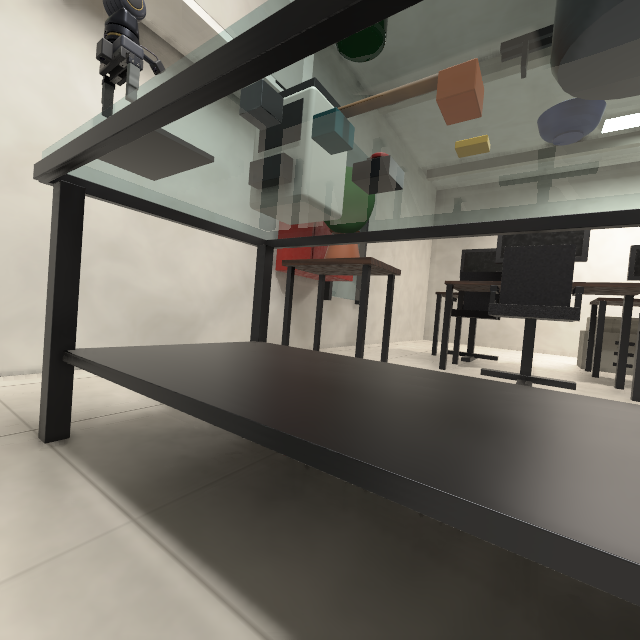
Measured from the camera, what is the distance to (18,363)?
1.481 m

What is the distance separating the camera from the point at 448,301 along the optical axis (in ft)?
8.917

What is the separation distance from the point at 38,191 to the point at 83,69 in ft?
2.225

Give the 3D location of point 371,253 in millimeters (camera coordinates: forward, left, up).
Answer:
(4432, -723, 933)

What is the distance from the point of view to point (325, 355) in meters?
1.188

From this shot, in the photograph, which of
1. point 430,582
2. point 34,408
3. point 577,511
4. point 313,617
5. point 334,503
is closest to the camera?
point 577,511

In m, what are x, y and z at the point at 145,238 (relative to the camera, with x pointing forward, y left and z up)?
(1.906, 1.053, 0.492)

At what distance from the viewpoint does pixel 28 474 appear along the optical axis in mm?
699

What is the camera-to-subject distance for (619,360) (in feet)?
8.143

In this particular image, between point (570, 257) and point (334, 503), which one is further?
point (570, 257)

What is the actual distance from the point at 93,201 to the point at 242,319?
4.075ft

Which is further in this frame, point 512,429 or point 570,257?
point 570,257

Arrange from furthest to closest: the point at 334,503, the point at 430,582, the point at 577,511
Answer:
the point at 334,503 → the point at 430,582 → the point at 577,511

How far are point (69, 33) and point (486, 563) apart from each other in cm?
255.7

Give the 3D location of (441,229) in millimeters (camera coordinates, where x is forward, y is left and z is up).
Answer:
(1076, -414, 308)

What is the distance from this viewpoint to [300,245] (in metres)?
1.418

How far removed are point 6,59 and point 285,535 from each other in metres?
2.149

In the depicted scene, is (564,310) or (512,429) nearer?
(512,429)

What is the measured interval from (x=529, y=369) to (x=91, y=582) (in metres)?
2.229

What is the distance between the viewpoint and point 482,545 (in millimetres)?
592

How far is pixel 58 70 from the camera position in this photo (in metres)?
1.513

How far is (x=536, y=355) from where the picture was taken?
508.8 centimetres

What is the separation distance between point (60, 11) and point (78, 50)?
14.8cm
